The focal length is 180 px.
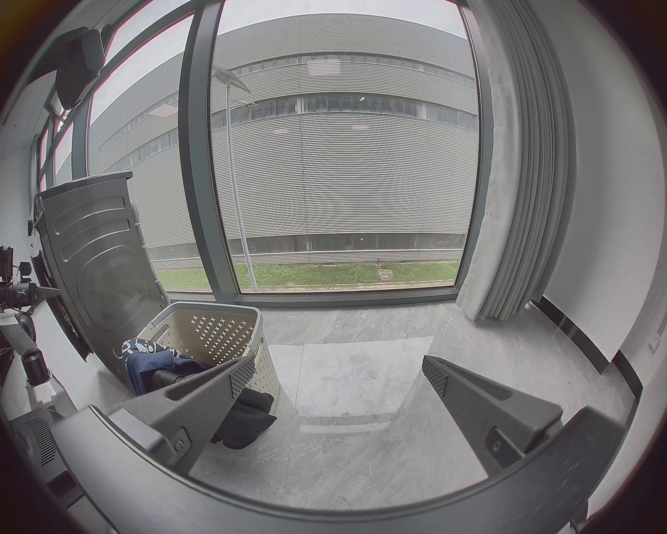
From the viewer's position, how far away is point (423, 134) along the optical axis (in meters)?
0.712

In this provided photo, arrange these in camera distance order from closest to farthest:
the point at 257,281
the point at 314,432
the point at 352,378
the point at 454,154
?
the point at 314,432 → the point at 352,378 → the point at 454,154 → the point at 257,281

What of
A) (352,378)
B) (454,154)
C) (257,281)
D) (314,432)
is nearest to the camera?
(314,432)

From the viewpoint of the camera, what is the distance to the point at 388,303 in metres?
1.030

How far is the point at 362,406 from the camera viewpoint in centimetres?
52.8

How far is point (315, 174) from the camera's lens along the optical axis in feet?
2.640

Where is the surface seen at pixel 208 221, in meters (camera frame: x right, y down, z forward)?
(-0.626, -0.229, 0.783)

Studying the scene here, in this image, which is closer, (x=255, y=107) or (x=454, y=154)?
(x=255, y=107)

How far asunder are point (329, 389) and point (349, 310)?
47.9 centimetres

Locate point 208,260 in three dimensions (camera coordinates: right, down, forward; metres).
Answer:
(-0.637, -0.035, 0.808)

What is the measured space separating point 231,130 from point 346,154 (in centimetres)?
58.7

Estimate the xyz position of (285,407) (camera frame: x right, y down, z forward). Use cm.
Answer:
(-16.9, 48.7, 52.3)

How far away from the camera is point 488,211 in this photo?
0.674 m

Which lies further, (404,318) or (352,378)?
(404,318)

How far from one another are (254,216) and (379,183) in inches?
25.95

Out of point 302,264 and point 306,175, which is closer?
point 306,175

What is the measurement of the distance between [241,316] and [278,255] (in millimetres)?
535

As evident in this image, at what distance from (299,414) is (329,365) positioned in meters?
0.228

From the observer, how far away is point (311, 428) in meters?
0.461

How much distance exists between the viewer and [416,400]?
52.4 cm

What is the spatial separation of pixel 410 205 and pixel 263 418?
40.35 inches

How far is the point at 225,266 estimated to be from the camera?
94.4 centimetres

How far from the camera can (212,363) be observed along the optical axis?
603 millimetres
